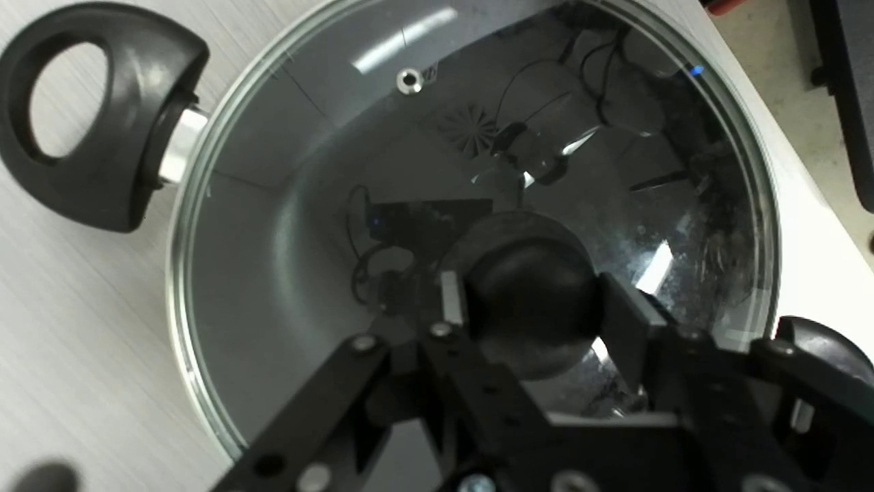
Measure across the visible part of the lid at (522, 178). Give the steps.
Real size ≈ 23.7 cm
Edges: (173, 251), (750, 131)
Size in the image = √((750 - 173)² + (251 - 131)²) = 589 px
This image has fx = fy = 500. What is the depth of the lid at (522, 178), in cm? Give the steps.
Depth = focal length × real size / size in the image = 500 × 23.7 / 589 = 20.1 cm
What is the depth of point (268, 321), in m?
0.208
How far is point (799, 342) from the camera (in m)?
0.229
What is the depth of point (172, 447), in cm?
29.9
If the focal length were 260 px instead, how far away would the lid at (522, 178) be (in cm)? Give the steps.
Depth = focal length × real size / size in the image = 260 × 23.7 / 589 = 10.5 cm
